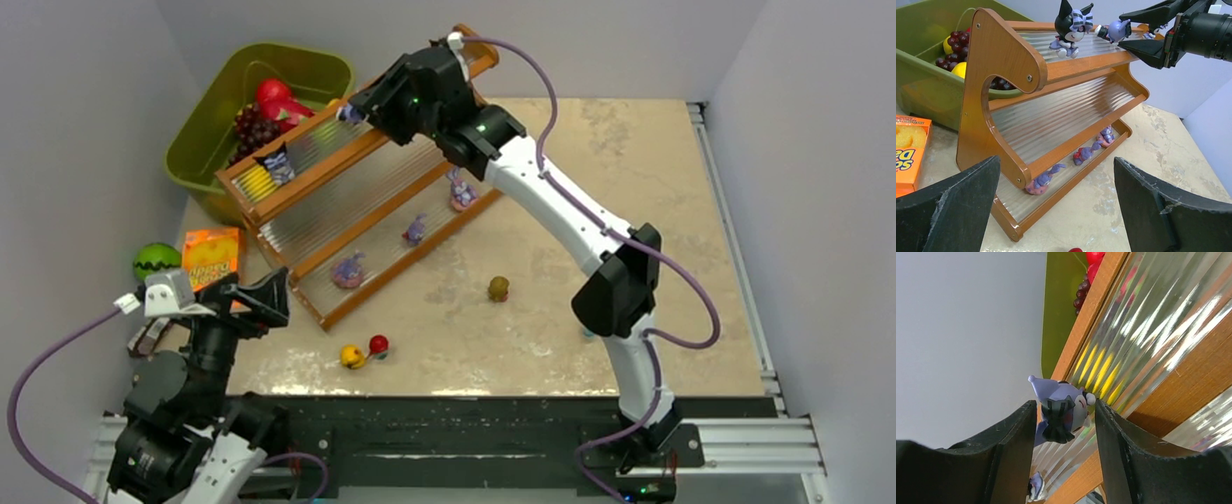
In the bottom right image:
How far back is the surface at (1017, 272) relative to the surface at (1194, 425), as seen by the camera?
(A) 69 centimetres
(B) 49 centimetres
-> B
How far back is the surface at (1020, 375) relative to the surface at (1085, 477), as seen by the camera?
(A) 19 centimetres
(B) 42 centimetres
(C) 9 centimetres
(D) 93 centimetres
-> B
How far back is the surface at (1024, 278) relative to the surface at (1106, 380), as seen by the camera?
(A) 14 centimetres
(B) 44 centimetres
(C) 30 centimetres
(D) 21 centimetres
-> B
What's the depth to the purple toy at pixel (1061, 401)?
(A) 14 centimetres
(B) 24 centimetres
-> A
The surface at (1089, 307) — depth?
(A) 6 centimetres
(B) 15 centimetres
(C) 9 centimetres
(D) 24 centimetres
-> B
